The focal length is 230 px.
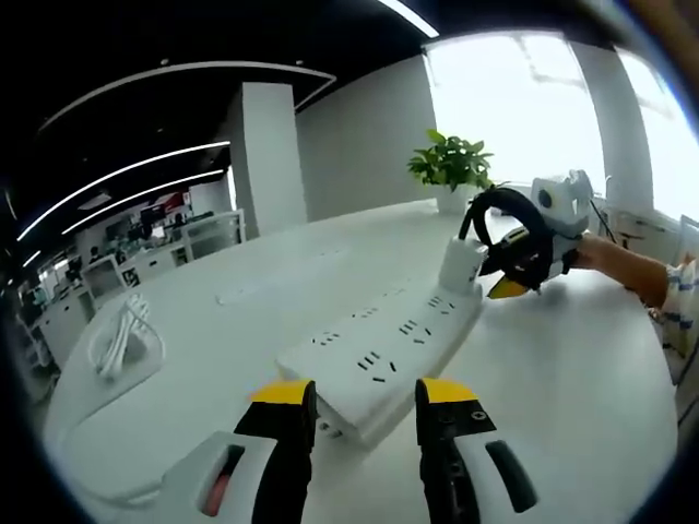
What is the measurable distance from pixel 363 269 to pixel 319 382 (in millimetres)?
271

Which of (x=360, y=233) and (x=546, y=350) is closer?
(x=546, y=350)

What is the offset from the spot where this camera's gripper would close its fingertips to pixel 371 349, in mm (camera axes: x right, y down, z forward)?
(11, 0, 19)

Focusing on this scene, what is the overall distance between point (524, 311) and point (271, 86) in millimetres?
3262

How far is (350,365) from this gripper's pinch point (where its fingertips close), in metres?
0.010

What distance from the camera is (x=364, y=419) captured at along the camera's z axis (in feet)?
0.338

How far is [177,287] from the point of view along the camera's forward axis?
1.415 feet

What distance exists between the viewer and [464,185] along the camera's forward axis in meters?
0.761

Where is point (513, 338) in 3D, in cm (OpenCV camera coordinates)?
(14.0, 6.1, 16.7)

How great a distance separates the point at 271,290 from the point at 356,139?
2904 mm

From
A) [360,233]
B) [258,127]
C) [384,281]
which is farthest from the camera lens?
[258,127]

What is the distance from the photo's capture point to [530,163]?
1.475 metres

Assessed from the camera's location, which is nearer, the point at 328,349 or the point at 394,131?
the point at 328,349

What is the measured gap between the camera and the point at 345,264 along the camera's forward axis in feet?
1.363

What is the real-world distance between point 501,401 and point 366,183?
9.722 feet

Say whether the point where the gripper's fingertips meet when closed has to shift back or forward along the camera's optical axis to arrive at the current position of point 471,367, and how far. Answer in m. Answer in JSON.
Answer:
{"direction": "forward", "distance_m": 0.026}

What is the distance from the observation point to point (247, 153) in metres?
2.140

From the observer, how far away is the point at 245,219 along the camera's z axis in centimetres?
261.6

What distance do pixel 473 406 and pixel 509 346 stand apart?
125 millimetres

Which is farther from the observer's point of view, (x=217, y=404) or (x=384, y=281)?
(x=384, y=281)

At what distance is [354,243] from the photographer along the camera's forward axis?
551 millimetres

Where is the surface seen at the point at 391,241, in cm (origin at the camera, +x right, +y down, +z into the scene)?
(7.5, -6.9, 52.4)

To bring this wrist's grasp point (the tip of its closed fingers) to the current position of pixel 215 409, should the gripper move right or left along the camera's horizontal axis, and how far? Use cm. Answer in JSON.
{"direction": "left", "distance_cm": 10.9}

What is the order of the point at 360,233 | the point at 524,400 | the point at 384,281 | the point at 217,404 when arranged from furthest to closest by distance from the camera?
the point at 360,233 → the point at 384,281 → the point at 217,404 → the point at 524,400

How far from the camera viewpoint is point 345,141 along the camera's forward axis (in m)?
2.779

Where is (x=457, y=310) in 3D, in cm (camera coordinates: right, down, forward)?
(8.6, 3.4, 18.8)

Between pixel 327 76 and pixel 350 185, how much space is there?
5.350 feet
